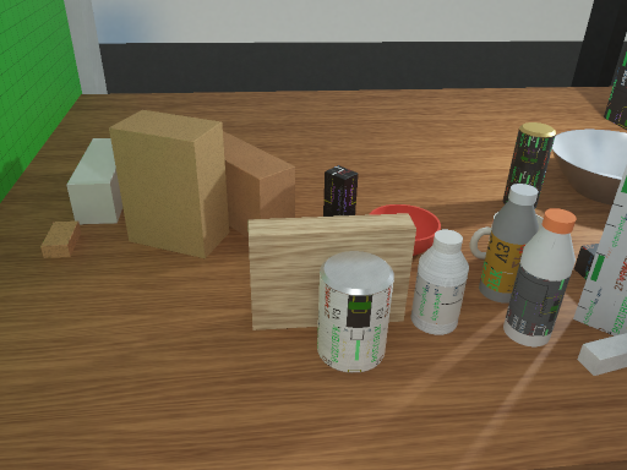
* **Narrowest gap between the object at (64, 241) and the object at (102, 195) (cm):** 2.3
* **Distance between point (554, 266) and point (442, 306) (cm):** 12.3
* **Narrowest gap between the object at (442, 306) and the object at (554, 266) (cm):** 5.3
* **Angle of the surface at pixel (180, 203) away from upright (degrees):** 0
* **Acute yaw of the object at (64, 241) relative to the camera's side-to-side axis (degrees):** 83
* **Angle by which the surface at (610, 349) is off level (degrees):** 2
